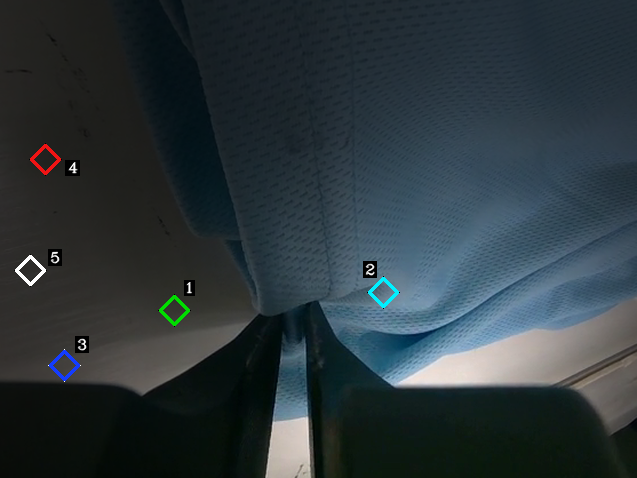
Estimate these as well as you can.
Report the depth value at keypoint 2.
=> Roughly 14.3 centimetres
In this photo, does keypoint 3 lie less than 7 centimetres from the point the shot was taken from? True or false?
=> False
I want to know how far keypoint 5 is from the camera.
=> Roughly 9.9 centimetres
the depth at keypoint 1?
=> Roughly 12.9 centimetres
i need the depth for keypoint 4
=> Roughly 8.5 centimetres
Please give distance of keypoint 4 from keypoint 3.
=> Roughly 6.6 centimetres
